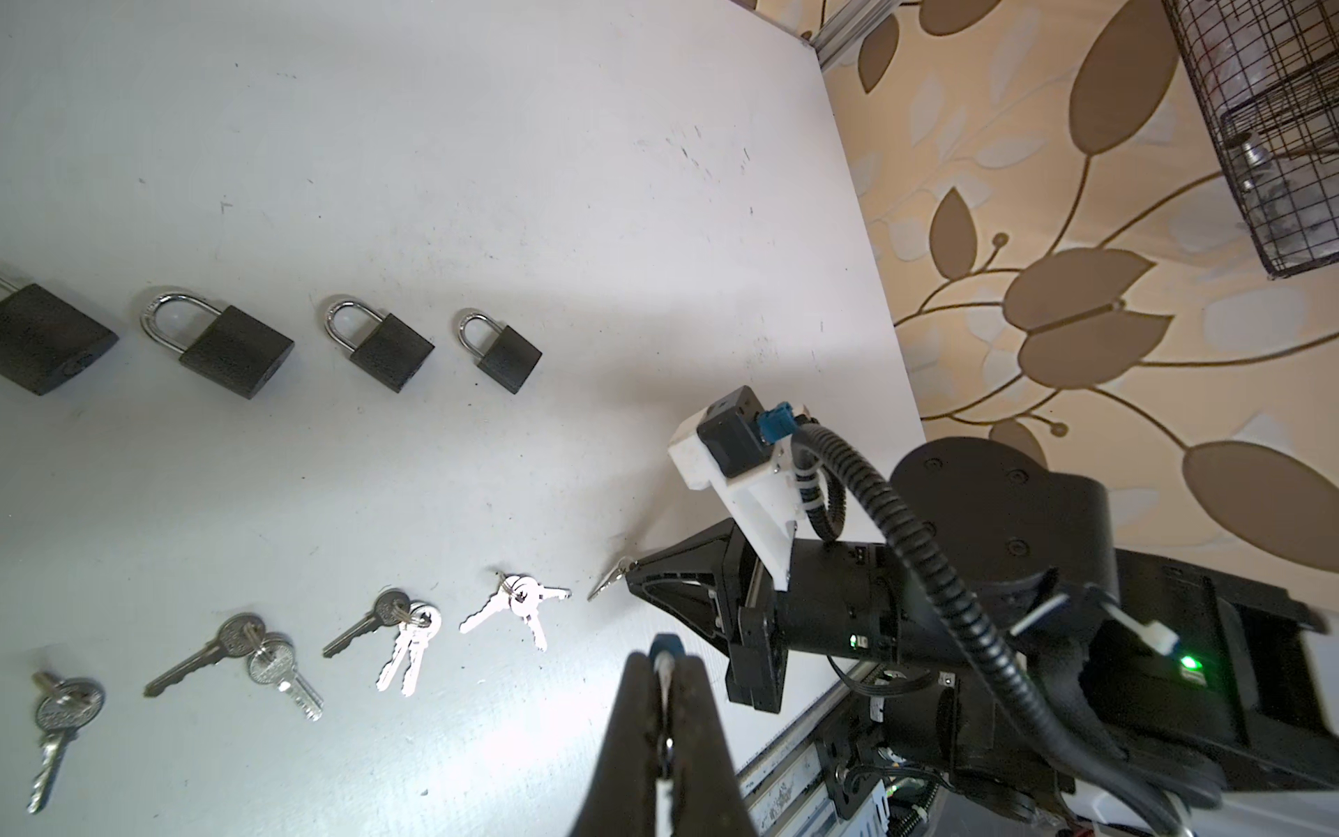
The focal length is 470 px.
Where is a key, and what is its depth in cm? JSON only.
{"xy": [239, 637], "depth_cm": 20.4}
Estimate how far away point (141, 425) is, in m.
0.201
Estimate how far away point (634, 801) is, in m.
0.060
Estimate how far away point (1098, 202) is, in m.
0.517
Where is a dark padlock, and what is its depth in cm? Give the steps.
Location: (392, 353)
Edges: (355, 364), (391, 315)
Size in the image = √((391 − 355)² + (364 − 315)²) = 61 px
Real size ≈ 3.1 cm
Depth = focal length × real size ÷ size in the image = 470 × 3.1 ÷ 61 = 23.9 cm
